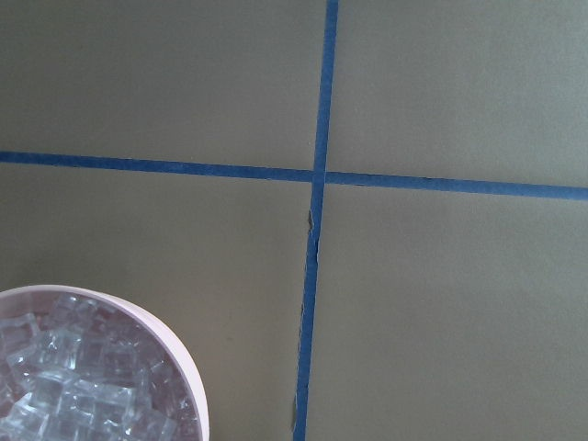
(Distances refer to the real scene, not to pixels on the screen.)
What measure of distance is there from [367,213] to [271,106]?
12.3 centimetres

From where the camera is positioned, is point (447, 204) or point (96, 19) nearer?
point (447, 204)

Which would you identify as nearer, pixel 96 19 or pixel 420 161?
pixel 420 161

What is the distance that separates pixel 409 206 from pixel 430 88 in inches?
3.97

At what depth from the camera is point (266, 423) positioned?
0.346 meters

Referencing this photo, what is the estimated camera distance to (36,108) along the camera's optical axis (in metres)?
0.377

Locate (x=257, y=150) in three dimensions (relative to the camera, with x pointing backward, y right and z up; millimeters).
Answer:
(-362, -32, 59)

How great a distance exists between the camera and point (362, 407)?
34.3 cm

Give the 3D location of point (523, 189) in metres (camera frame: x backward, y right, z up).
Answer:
(-0.347, 0.186, 0.024)

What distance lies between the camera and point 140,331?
0.305 metres

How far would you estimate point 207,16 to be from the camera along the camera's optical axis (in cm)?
37.3

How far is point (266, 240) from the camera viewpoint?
1.170 feet

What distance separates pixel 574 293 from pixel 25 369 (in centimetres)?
41.9

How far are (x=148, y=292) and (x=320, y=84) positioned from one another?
0.753ft

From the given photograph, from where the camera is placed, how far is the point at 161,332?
27.2cm

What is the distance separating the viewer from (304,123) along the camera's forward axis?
361mm

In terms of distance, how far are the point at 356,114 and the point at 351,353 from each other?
0.651 ft

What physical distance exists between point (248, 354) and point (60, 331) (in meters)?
0.141

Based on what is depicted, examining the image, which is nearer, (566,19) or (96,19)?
(566,19)

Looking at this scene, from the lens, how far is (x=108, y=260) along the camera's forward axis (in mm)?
363

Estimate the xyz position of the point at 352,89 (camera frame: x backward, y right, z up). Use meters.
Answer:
(-0.361, 0.049, 0.110)
